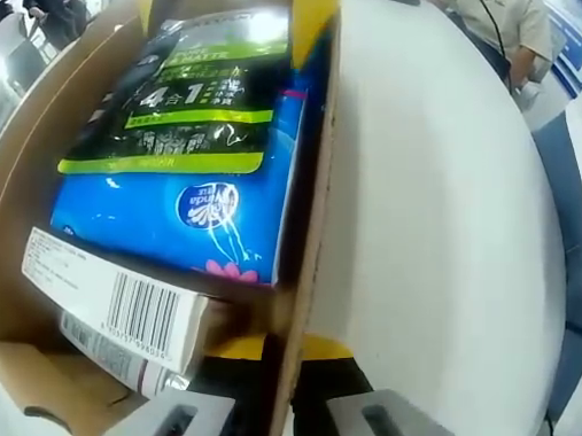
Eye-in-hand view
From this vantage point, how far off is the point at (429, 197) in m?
around 0.14 metres
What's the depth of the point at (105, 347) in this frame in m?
around 0.08 metres
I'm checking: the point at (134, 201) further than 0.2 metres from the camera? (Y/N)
N
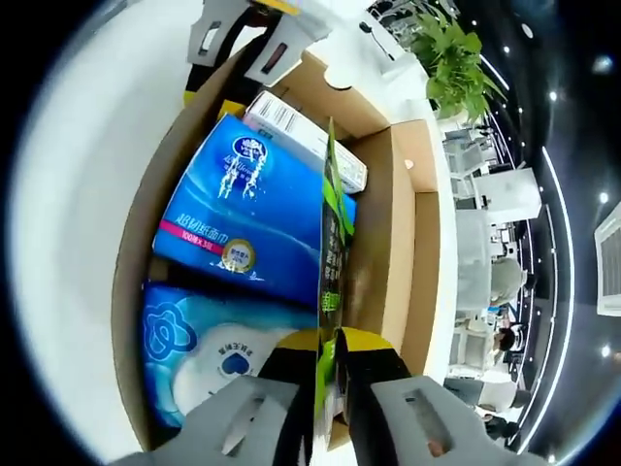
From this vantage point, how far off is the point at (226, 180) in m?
around 0.10 metres
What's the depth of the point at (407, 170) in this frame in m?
around 0.24 metres
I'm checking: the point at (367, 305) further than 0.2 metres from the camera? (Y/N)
N
